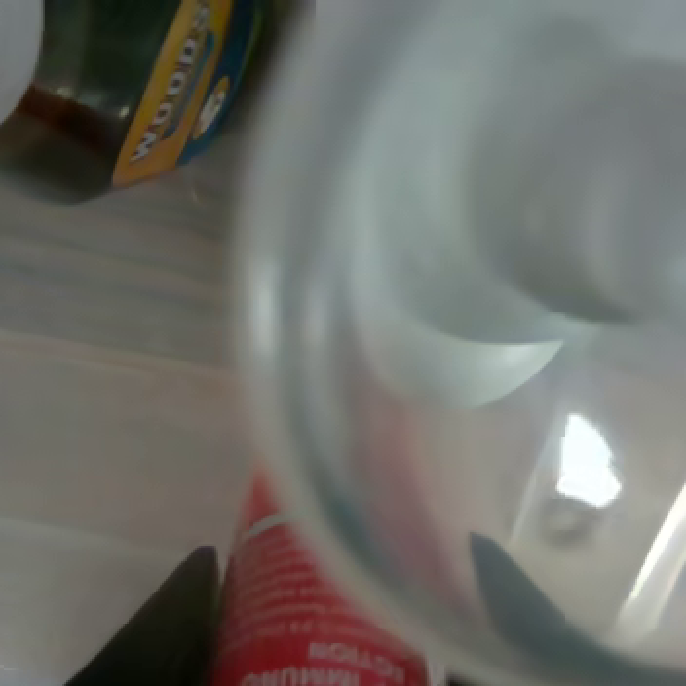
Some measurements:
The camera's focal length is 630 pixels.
how far the bottle at pixel 78,100 from gripper fingers
Report lengths in centimetres. 7.4 centimetres.
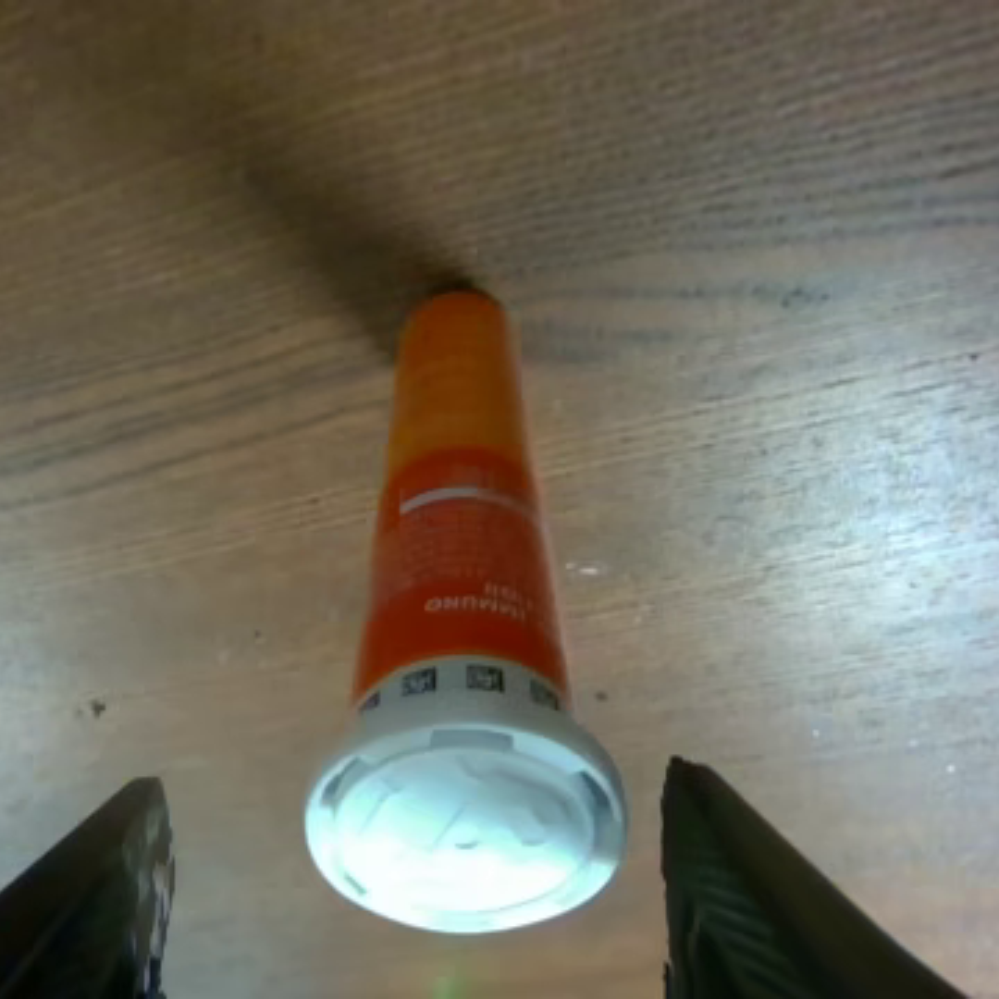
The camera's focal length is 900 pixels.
how far the container at pixel 464,800 from gripper fingers
Report lengths in centimetres. 1.0 centimetres.
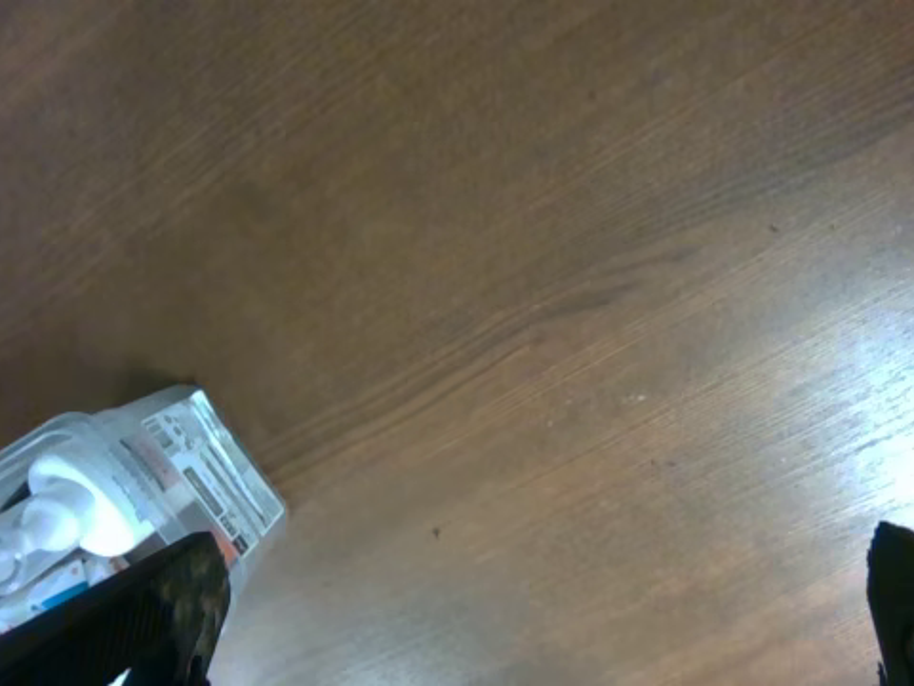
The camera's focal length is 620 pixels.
how far the white bottle from gripper fingers
Report lengths in centimetres. 28.4 centimetres.
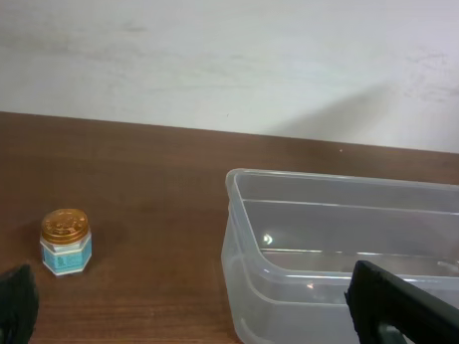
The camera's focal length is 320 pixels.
how far the container at pixel 313,221 from gripper fingers
Report lengths in centimetres. 28.5 centimetres.
